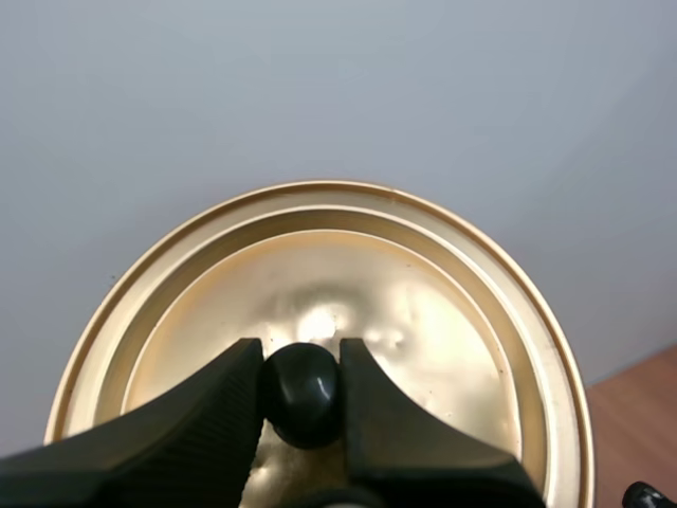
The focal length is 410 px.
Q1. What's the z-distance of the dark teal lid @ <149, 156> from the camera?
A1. I don't see the dark teal lid anywhere in the frame.

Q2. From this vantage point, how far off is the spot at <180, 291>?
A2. 15.5 cm

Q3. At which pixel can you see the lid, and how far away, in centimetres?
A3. <349, 265>, 15.7 cm

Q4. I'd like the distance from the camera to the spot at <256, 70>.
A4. 21.0 cm

